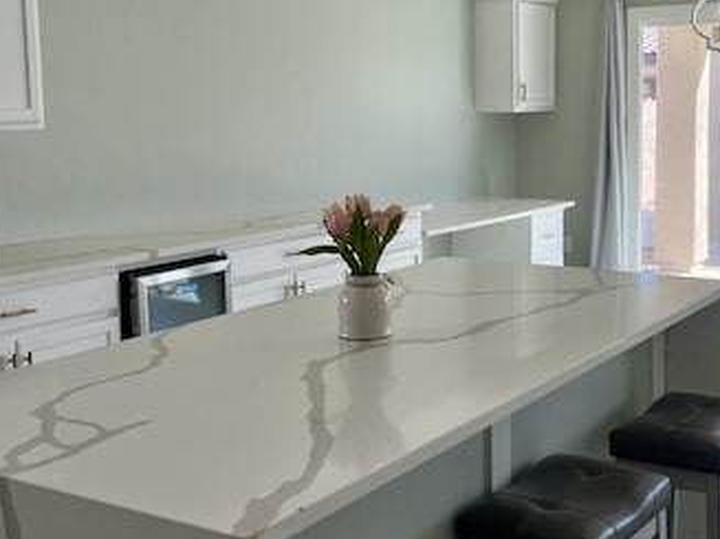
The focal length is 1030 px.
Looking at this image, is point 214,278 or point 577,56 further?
point 577,56

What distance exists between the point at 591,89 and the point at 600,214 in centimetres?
91

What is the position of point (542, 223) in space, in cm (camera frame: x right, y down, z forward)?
(117, -30, 653)

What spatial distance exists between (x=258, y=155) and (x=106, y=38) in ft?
3.49

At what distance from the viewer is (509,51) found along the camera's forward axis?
22.3 ft

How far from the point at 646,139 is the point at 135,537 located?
6.40 m

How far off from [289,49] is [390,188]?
1.21 m

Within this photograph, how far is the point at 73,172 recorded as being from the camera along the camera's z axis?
14.4 feet

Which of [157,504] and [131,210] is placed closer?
[157,504]

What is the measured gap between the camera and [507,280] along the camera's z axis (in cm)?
311

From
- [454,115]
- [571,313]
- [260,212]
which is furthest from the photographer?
[454,115]

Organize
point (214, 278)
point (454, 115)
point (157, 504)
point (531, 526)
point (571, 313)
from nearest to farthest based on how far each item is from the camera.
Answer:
point (157, 504)
point (531, 526)
point (571, 313)
point (214, 278)
point (454, 115)

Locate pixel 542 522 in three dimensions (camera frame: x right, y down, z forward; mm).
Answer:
(371, 511, 2098)

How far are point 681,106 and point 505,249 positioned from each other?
1.80 metres

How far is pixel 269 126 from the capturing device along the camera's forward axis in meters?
5.31

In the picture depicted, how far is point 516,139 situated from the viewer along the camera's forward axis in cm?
757

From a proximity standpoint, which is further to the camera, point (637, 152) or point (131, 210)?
point (637, 152)

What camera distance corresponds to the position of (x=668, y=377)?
322 centimetres

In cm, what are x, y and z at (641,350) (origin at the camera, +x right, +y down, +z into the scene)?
(88, 26, 319)

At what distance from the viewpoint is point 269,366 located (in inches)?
85.6

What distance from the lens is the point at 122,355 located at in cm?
232

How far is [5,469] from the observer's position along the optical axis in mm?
1568

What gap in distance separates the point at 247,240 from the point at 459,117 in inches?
115
